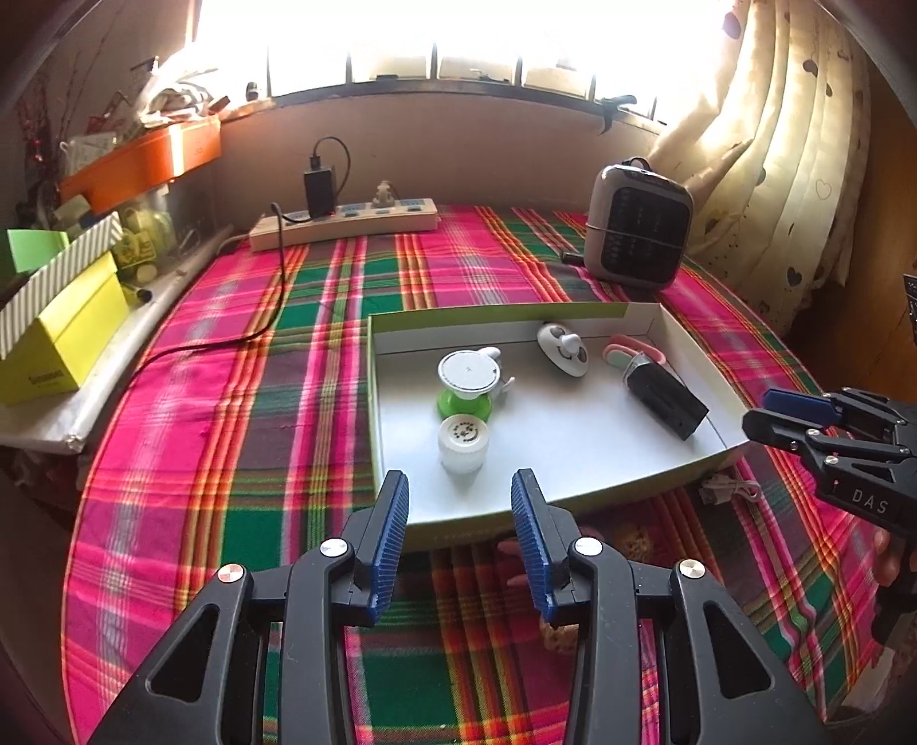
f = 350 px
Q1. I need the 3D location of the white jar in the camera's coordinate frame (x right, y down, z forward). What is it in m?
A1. (0.003, 0.028, 0.176)

